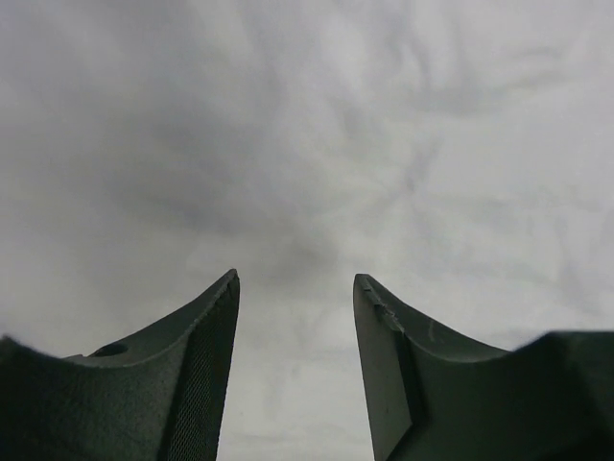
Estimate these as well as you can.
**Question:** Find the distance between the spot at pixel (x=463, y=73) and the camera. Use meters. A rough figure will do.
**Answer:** 0.15 m

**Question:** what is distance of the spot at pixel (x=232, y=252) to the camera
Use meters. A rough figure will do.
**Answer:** 0.18 m

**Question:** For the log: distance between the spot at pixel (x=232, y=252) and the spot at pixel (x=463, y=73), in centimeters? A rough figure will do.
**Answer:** 12 cm

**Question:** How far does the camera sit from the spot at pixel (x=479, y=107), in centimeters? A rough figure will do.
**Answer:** 15 cm

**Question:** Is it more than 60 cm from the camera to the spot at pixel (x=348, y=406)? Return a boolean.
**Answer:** False

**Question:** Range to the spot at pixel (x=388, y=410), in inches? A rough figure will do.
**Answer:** 4 in

